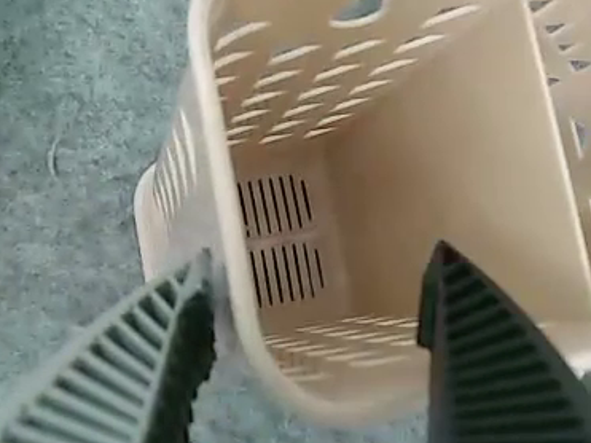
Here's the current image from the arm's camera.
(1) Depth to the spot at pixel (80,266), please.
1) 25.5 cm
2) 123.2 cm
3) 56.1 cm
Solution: 1
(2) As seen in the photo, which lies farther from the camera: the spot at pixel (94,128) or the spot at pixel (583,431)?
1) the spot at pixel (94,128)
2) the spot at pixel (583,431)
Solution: 1
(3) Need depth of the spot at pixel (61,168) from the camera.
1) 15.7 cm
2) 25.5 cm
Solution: 2
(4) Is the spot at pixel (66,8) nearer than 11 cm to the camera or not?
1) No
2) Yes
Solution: 1
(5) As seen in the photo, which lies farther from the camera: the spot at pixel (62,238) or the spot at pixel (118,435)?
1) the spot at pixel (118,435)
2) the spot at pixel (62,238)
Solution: 2
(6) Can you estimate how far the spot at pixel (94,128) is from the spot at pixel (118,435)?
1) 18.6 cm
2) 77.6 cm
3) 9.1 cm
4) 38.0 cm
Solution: 1
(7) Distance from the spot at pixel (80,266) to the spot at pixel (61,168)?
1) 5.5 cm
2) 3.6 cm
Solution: 2
